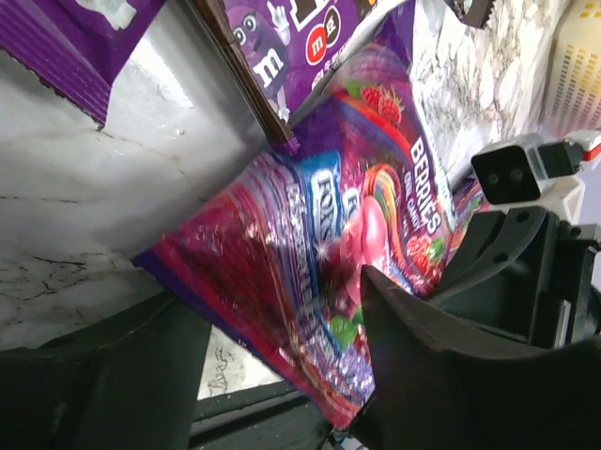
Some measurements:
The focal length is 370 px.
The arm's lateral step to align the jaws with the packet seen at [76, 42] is 4 cm left.
